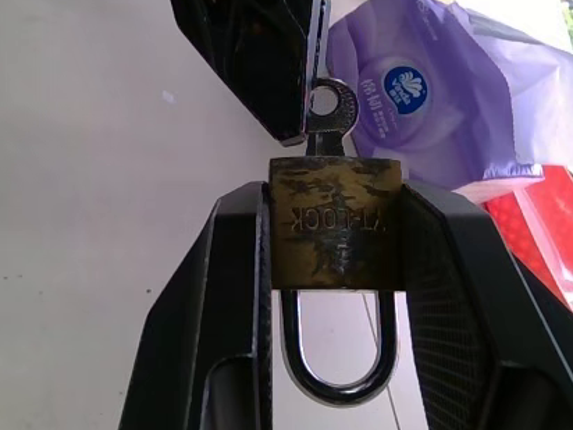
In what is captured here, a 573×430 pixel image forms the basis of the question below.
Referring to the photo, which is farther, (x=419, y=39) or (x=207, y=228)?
(x=419, y=39)

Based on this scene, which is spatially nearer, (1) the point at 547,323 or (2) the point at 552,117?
(1) the point at 547,323

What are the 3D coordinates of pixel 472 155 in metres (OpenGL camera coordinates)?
(0.092, 0.030, -0.279)

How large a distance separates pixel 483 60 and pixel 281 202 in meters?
0.221

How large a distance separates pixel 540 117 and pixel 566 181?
119mm

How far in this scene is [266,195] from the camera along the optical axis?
0.318 ft

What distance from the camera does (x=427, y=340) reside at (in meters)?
0.082

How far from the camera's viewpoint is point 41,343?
164 mm

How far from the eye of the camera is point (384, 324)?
0.103 meters

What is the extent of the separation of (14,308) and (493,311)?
0.474ft

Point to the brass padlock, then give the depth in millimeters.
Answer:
(335, 223), 97 millimeters

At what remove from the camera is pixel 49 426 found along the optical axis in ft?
0.518

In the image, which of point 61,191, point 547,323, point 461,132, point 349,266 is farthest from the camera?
point 461,132

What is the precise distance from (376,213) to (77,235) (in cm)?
12.5

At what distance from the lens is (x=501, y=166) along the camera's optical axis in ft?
0.922

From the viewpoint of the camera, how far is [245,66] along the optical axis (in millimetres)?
103

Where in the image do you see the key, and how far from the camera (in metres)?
[331,103], 0.115 metres

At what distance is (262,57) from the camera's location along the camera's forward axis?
102mm

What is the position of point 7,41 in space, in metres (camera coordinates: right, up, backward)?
(-0.104, 0.065, -0.191)
